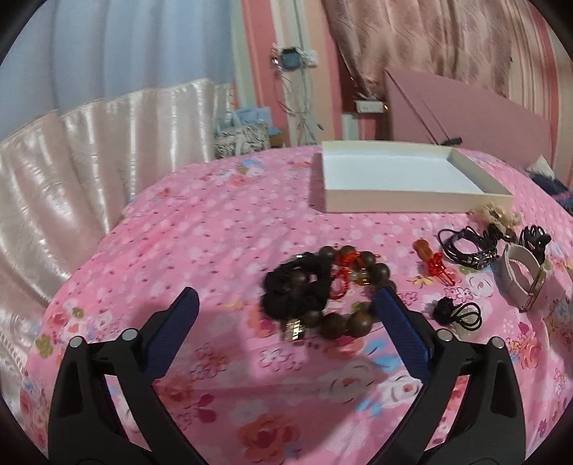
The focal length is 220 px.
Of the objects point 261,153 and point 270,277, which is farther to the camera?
point 261,153

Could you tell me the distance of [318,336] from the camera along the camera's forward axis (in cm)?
14.7

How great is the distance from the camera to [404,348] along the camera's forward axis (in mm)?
71

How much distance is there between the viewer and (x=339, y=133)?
42.90 inches

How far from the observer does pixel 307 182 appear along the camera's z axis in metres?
0.36

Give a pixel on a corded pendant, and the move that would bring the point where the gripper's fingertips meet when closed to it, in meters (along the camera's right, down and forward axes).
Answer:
(458, 313), offset (0.137, 0.033, -0.005)

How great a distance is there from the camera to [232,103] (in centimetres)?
100.8

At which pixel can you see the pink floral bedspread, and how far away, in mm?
[215, 233], 263 mm

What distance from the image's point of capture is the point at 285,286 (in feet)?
0.55

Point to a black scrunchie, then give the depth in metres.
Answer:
(287, 308), 0.151 metres

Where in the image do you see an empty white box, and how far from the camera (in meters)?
(412, 202), 0.250 meters

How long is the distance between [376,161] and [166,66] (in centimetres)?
58.5

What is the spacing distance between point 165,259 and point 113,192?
0.813ft

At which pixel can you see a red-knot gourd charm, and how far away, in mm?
(430,259), 176 mm

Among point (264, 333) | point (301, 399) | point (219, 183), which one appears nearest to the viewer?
point (301, 399)

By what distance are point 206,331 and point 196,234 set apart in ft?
0.44

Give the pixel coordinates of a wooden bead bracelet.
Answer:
(344,286)

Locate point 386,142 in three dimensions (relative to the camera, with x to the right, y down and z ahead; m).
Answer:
(0.219, -0.187, 0.423)

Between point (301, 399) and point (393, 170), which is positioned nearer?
point (301, 399)

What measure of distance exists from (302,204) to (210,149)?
45.1 centimetres

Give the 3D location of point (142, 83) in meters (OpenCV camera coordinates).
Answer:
(-0.324, -0.328, 0.339)

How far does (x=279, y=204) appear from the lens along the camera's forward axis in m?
0.31

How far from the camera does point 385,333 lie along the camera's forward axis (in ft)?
0.46
